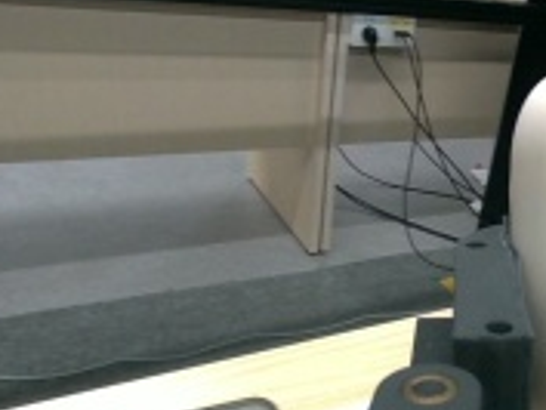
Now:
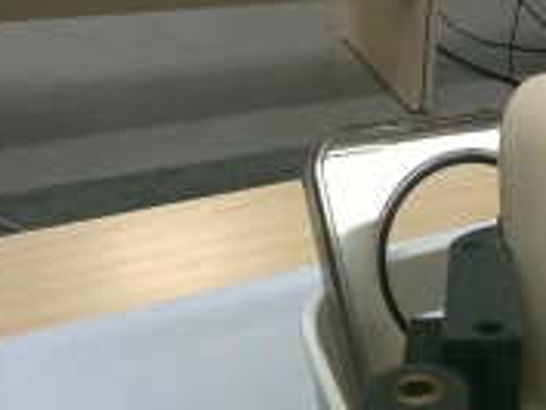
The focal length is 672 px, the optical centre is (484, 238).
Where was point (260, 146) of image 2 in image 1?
[154, 287]
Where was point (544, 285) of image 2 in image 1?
moved
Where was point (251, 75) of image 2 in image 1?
[152, 214]
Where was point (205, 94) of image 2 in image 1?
[102, 232]
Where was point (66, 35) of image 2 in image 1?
out of view
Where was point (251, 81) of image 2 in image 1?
[152, 220]
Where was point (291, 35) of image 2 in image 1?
[198, 174]
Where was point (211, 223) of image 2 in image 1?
out of view
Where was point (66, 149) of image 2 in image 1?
out of view
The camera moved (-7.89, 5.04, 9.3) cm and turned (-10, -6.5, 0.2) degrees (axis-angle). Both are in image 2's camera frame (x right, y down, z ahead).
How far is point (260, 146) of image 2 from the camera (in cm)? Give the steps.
Match in image 1: (154, 287)
Lens distortion: small
Corrected for the turn = (154, 287) rotated by (10, 6.5, -0.2) degrees = (243, 171)
Shift in y = 171 - 146 = 25 px
Pixels from centre = 171 - 238 = -67 px
Depth = (focal length * move down - pixels from centre * move ahead) / shift = (672 * 5.04 - (-67) * 9.3) / 25 = (3386.88 - (-623.1)) / 25 = 4009.98 / 25 = 160.4 cm
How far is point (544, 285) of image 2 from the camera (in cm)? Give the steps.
Match in image 1: it moved, so can't triangulate
Estimated depth ~ 9.8 cm
